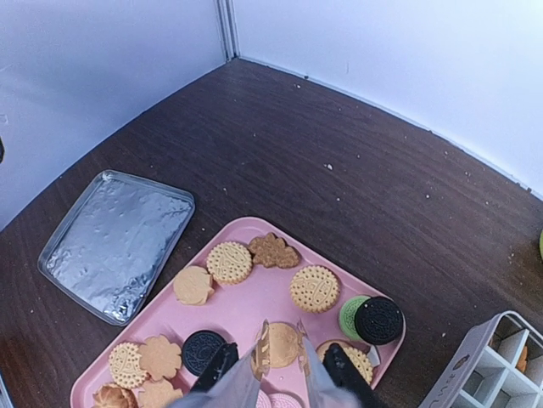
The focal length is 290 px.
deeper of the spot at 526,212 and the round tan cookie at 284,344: the spot at 526,212
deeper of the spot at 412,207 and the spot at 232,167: the spot at 232,167
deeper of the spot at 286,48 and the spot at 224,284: the spot at 286,48
